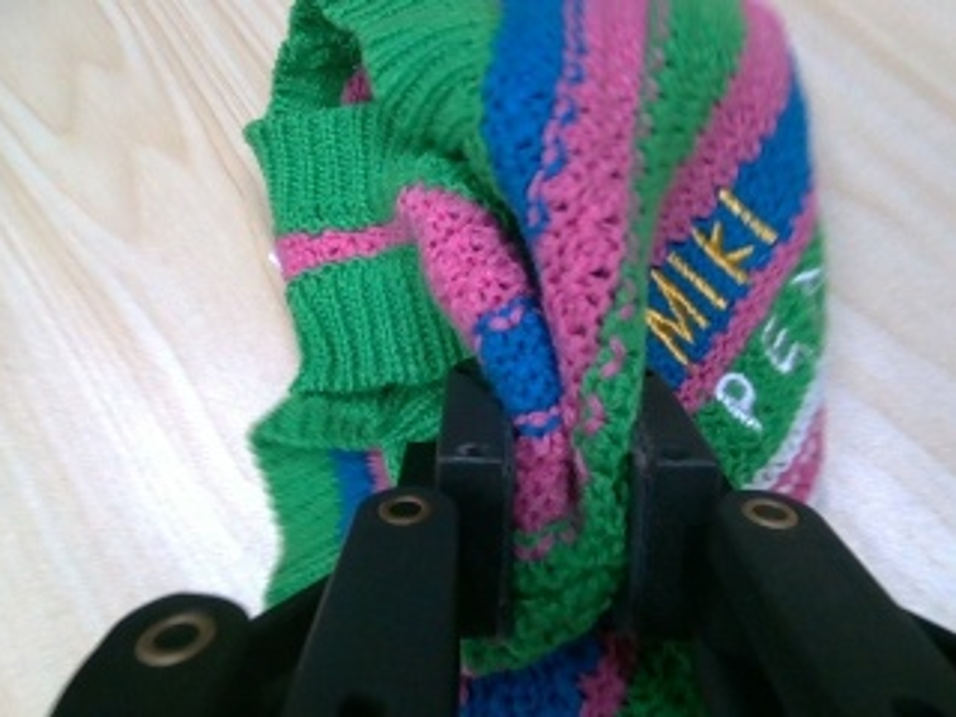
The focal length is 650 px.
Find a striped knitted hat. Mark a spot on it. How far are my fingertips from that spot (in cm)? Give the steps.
Where the fingertips would meet: at (534, 396), depth ~ 11.2 cm
Striped knitted hat: at (533, 156), depth ~ 8.7 cm
Forward = object depth - fingertip depth = 8.7 - 11.2 = -2.5 cm
Right of the fingertips ~ -0.2 cm
Down from the fingertips ~ -3.4 cm
Straight-line distance = sqrt(forward**2 + right**2 + down**2) = sqrt((-2.5)**2 + (-0.2)**2 + (-3.4)**2) = 4.2 cm
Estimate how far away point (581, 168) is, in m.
0.087
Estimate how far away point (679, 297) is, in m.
0.102
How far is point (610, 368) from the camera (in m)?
0.082
